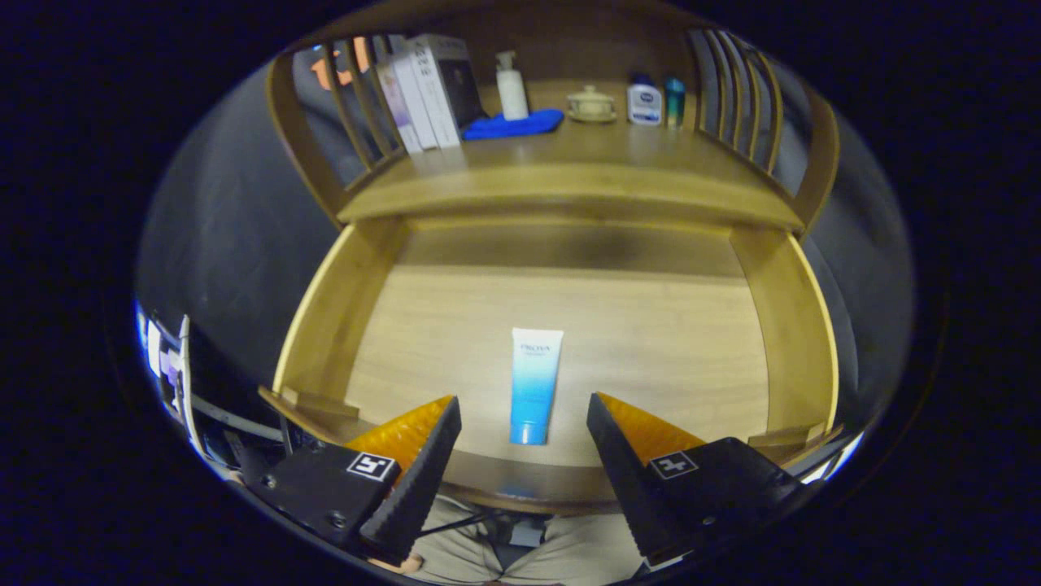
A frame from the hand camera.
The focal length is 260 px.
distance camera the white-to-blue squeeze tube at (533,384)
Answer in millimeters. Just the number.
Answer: 216
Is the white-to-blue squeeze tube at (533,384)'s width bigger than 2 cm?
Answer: Yep
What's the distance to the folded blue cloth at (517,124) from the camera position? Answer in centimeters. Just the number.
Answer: 32
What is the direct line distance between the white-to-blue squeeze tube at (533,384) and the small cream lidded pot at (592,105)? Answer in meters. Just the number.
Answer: 0.46
